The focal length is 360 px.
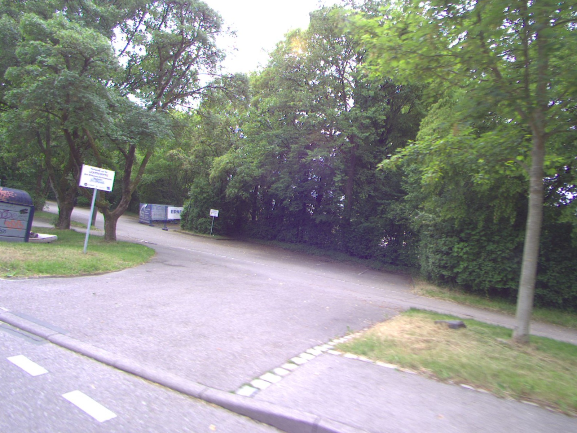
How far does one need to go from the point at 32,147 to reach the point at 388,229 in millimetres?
17820

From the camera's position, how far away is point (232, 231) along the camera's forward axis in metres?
32.5

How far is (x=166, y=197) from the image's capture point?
129ft

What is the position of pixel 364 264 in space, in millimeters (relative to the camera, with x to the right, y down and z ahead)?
(4647, 2849, 21496)

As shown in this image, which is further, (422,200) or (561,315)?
(422,200)

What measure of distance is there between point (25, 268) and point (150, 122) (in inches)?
235

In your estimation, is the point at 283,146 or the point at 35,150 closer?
the point at 35,150

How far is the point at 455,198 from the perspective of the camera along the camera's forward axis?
12.2m

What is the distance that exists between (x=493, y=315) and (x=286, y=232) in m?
19.7

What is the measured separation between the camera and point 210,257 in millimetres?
15106

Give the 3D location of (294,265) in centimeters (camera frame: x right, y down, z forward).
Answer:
(31, 222, 1675)

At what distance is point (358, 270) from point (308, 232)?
789 centimetres

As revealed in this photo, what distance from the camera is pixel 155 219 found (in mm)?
37704

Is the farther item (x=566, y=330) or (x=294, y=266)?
(x=294, y=266)

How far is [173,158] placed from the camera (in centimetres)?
3684

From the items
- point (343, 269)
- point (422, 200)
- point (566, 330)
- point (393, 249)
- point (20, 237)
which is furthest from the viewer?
point (393, 249)

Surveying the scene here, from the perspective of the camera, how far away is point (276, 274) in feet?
40.6

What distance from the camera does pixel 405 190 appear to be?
64.9 feet

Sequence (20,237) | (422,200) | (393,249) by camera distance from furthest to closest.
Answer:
(393,249)
(422,200)
(20,237)

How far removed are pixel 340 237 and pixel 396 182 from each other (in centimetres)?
517

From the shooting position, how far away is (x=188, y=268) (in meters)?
10.3

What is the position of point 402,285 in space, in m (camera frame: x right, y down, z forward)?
(4.62, 2.69, 14.08)

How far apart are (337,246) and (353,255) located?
1.58m
